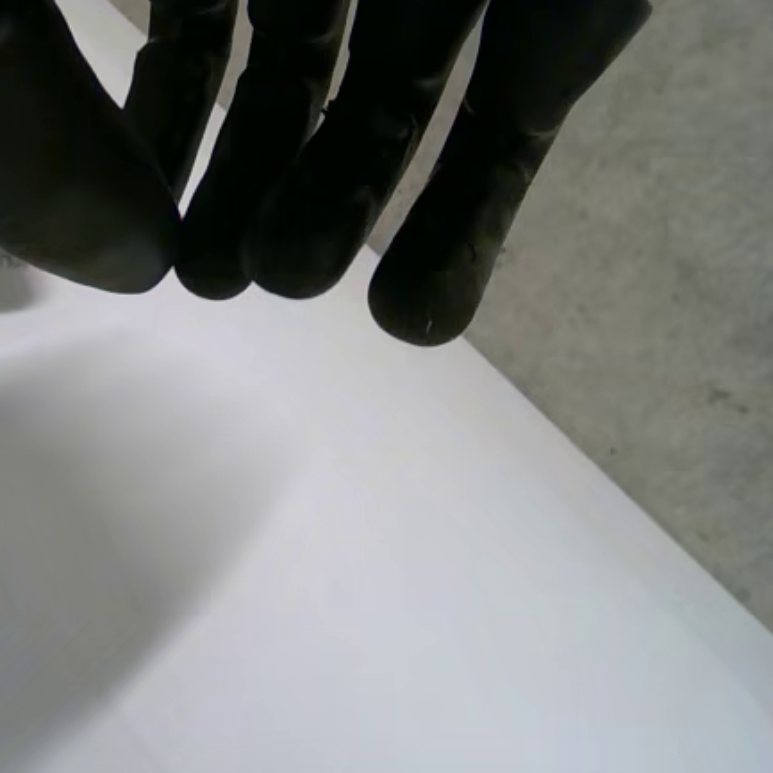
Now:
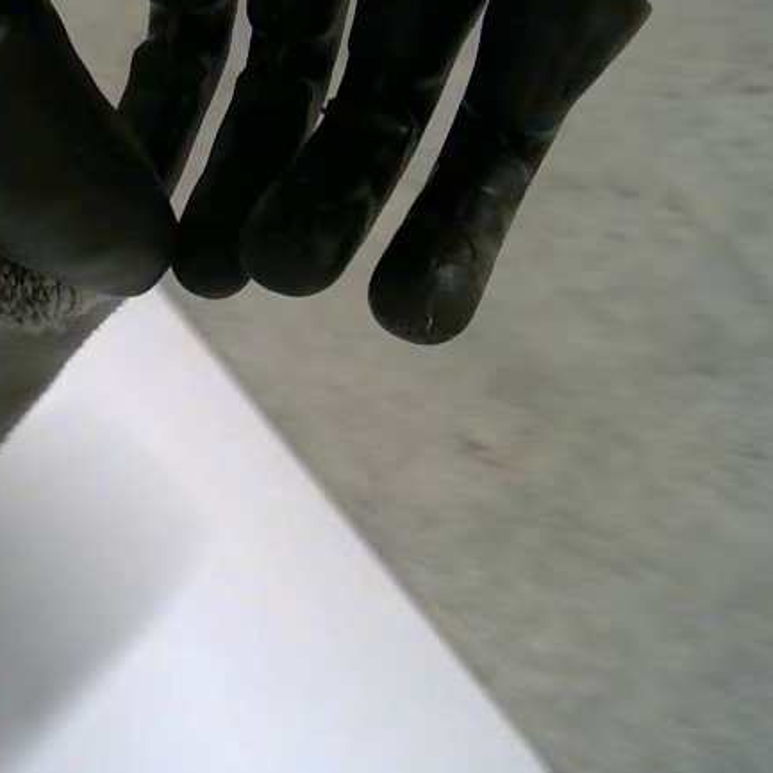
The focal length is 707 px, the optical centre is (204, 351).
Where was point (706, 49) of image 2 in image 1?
out of view
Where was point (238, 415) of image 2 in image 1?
[497, 383]
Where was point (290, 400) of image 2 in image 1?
[536, 367]
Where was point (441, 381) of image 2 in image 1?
[685, 340]
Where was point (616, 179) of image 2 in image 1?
out of view
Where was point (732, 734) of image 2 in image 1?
out of view
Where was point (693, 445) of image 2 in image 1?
out of view
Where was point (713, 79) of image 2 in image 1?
out of view
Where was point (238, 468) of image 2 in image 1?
[518, 429]
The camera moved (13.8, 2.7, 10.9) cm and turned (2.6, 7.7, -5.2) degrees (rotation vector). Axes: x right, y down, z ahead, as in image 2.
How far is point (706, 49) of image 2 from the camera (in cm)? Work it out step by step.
Same point in image 1: out of view, so can't triangulate
Depth ≈ 41.3 cm
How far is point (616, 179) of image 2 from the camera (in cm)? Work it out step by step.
Same point in image 1: out of view, so can't triangulate
Depth ≈ 43.8 cm
